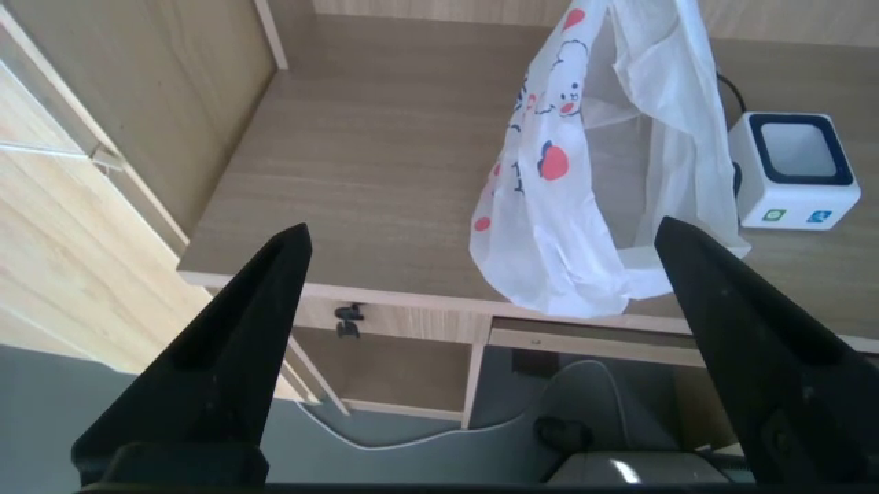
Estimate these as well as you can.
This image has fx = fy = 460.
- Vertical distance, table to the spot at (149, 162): 0.07m
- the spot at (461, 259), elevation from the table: 0.00m
